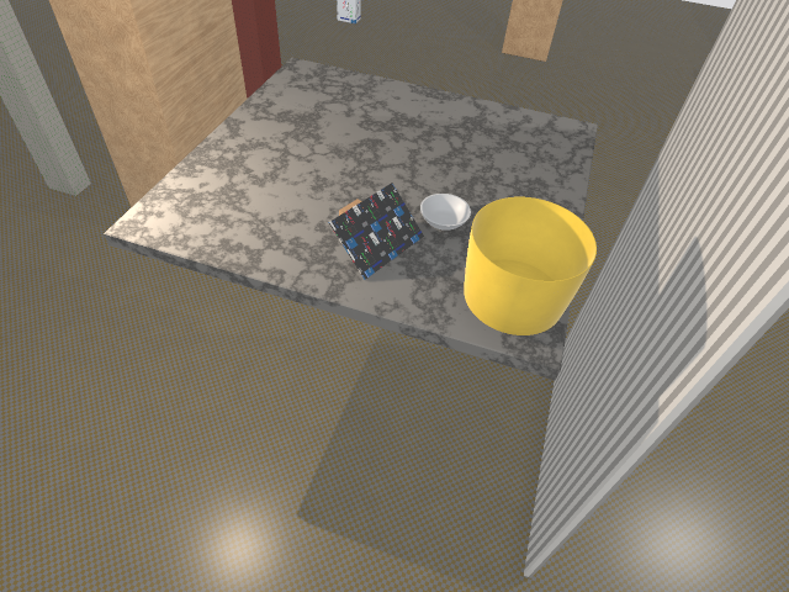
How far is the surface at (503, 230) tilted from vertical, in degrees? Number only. 4
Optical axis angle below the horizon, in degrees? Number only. 49
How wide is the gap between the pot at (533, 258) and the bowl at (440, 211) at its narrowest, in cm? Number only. 7.5
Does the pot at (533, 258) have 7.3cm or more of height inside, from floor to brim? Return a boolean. true
